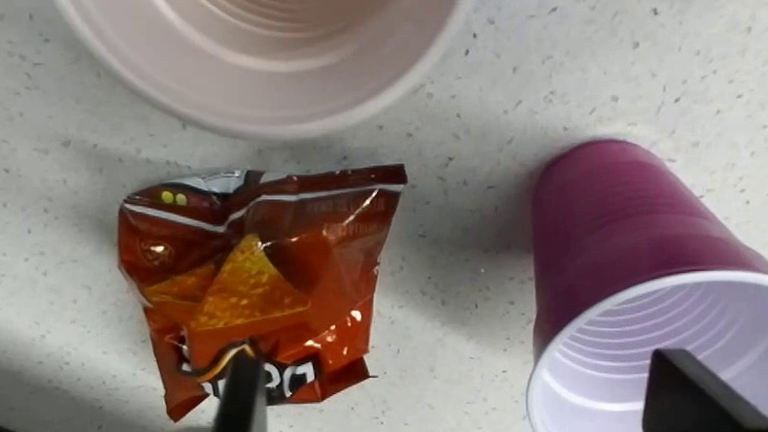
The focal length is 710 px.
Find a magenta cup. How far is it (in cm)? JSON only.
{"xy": [651, 279], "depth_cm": 19.8}
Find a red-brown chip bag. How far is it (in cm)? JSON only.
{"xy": [250, 245], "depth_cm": 27.3}
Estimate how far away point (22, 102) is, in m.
0.304
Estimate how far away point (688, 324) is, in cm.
24.4
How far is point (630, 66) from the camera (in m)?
0.270
